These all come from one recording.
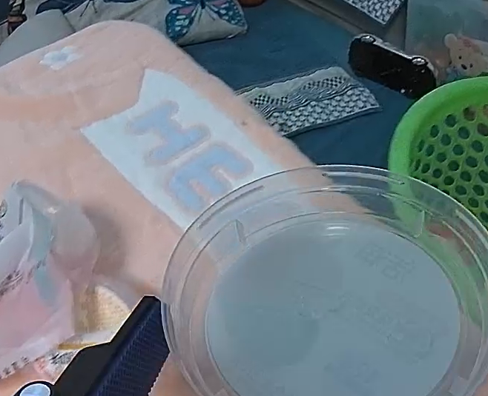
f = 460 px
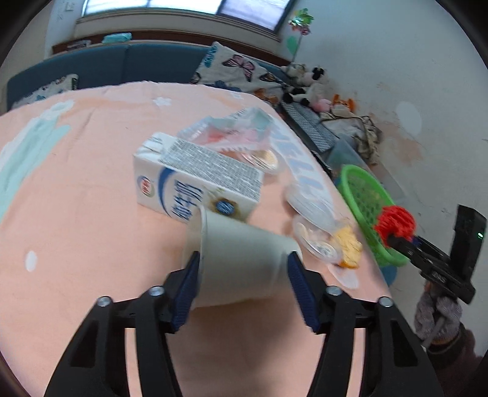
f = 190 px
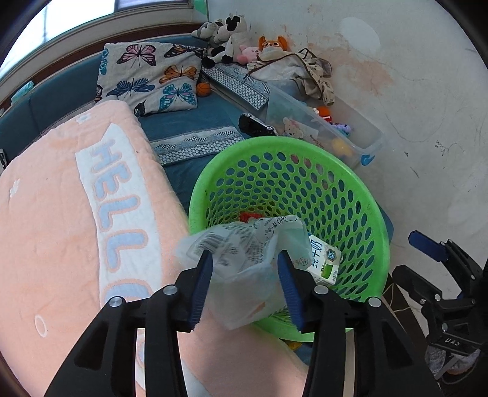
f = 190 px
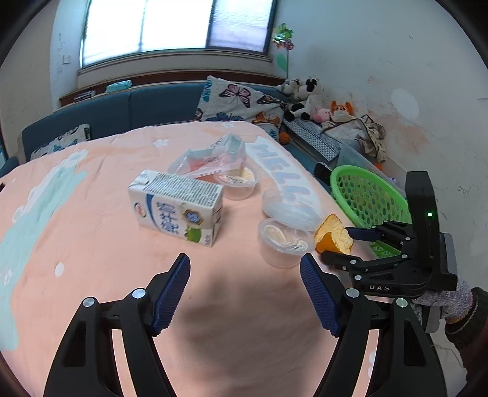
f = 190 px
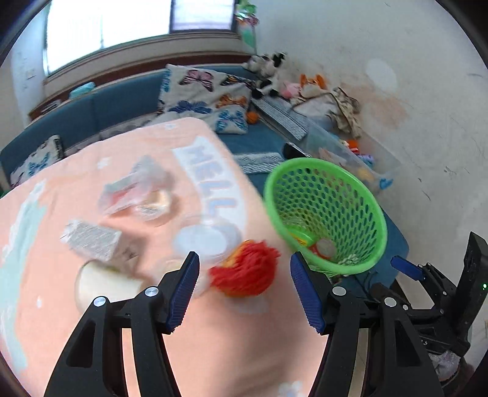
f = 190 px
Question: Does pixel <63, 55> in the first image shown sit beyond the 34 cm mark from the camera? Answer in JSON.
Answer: {"value": true}

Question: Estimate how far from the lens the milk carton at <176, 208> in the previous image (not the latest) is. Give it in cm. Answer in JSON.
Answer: {"value_cm": 18.5}

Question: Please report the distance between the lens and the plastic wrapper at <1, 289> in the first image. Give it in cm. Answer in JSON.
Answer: {"value_cm": 20.5}

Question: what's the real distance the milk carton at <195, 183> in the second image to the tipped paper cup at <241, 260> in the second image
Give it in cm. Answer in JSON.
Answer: {"value_cm": 6.4}

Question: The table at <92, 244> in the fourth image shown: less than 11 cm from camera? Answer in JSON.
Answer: {"value": false}

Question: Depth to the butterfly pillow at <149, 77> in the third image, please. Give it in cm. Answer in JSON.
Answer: {"value_cm": 68.9}

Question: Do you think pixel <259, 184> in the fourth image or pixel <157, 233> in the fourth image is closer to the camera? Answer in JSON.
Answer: {"value": "pixel <157, 233> in the fourth image"}

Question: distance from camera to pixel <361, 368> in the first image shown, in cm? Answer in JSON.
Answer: {"value_cm": 11.8}

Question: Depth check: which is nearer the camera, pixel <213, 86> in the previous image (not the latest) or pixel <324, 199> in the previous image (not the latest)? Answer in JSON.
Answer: {"value": "pixel <324, 199> in the previous image (not the latest)"}

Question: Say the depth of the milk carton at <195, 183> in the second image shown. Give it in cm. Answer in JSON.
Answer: {"value_cm": 13.5}

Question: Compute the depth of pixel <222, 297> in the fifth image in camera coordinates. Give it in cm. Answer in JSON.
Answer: {"value_cm": 22.0}

